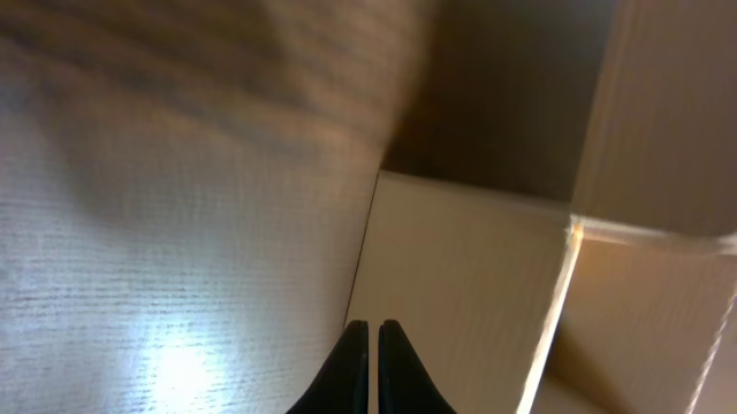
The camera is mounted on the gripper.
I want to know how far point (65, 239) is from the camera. 12.4 cm
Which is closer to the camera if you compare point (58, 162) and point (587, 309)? Point (58, 162)
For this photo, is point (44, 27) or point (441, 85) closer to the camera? Point (44, 27)
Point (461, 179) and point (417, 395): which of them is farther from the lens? Point (461, 179)
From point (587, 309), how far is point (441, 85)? 19.5 cm
